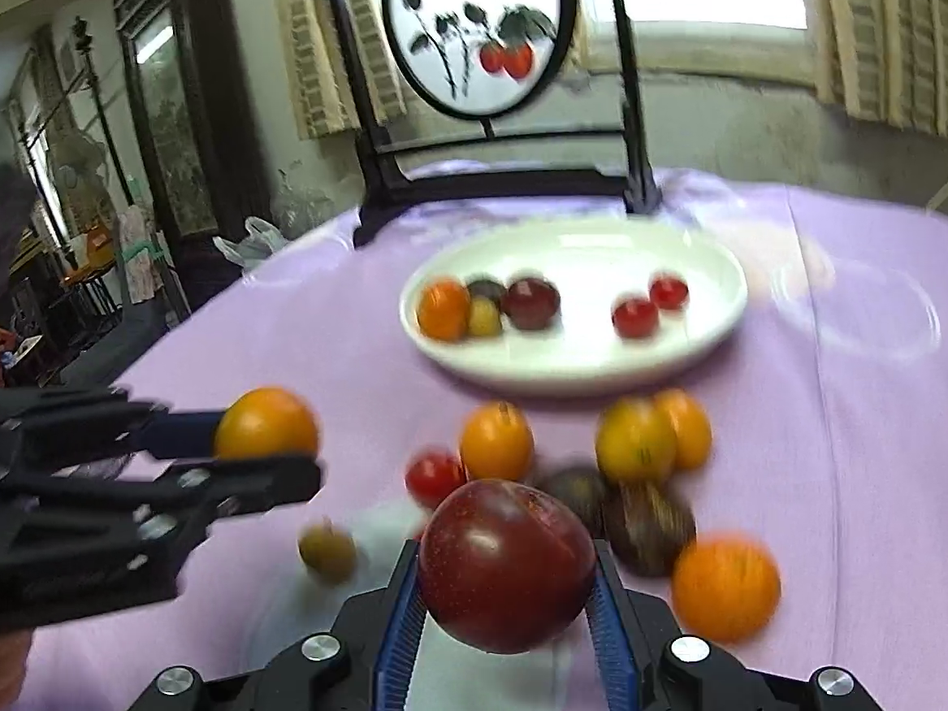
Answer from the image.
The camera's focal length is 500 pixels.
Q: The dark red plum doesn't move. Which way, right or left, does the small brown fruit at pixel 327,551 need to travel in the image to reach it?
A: right
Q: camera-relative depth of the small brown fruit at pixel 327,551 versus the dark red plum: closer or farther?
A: farther
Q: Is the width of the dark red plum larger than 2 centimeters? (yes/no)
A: yes
